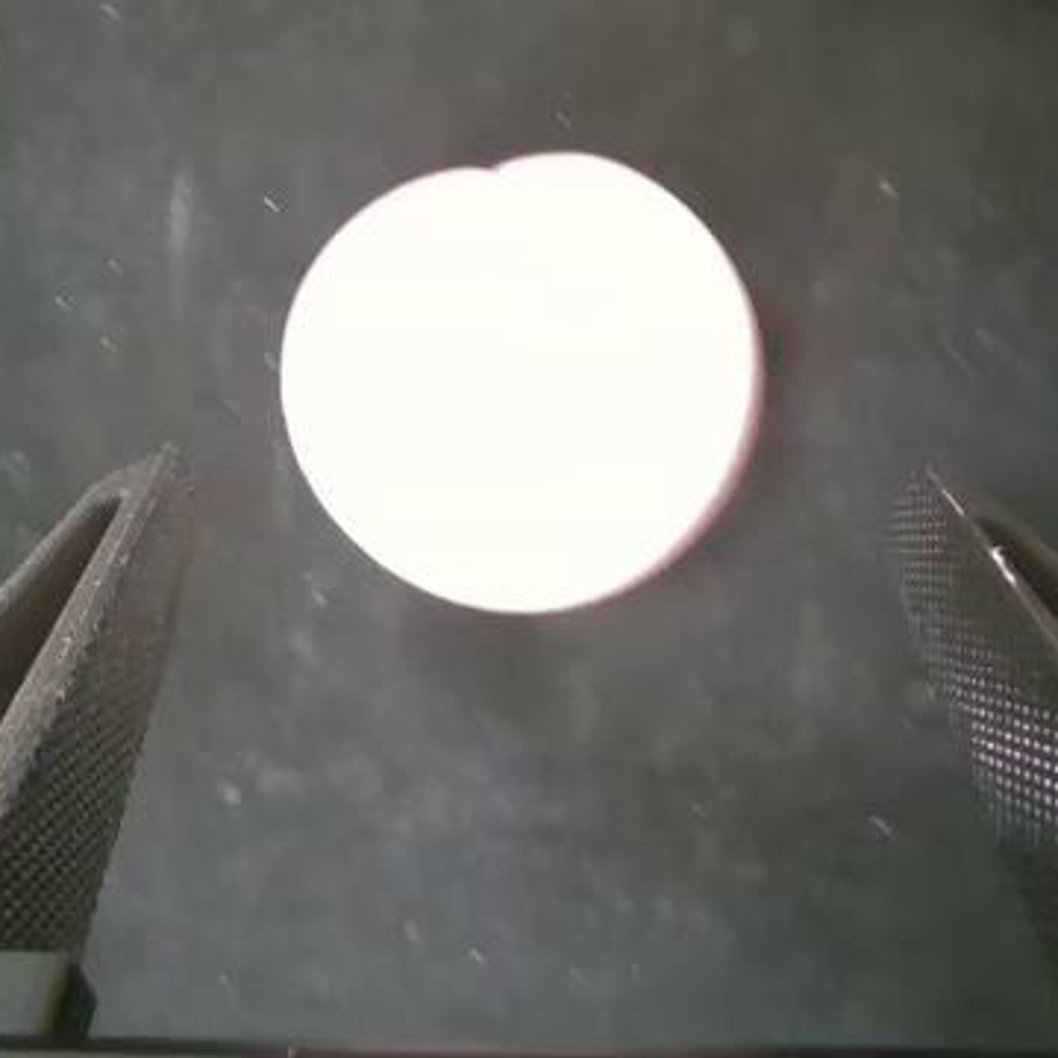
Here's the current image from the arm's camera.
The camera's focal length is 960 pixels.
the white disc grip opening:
68 mm
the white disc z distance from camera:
132 mm
